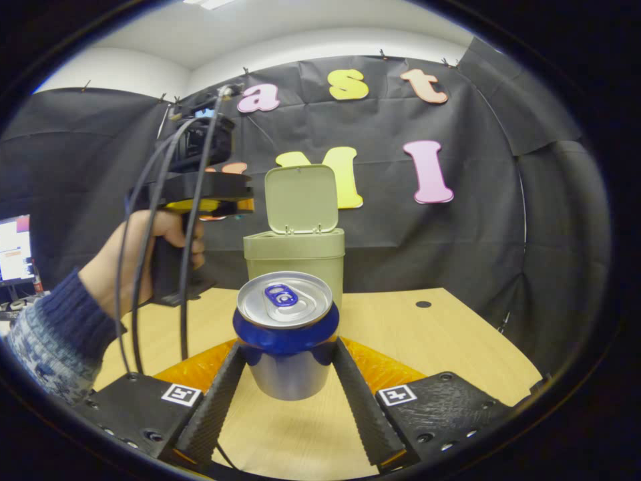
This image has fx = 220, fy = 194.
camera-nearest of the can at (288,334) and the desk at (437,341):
The can.
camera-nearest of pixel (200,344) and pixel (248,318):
Pixel (248,318).
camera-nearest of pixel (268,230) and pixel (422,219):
Pixel (422,219).
